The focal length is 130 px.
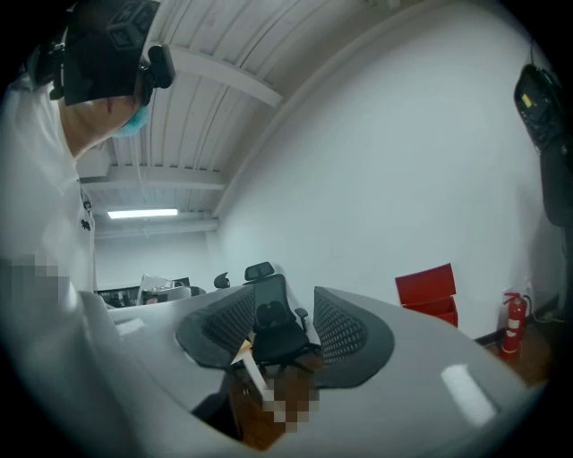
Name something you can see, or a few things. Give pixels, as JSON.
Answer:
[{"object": "distant black office chair", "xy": [273, 322]}]

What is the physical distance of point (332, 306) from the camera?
8.2 cm

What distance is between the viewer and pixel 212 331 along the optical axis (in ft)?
0.189

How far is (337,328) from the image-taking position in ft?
0.243

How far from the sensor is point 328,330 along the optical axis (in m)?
0.083

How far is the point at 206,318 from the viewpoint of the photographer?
2.18 inches

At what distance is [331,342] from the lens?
7.7cm

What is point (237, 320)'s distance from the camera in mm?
83

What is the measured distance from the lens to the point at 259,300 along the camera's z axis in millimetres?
1116
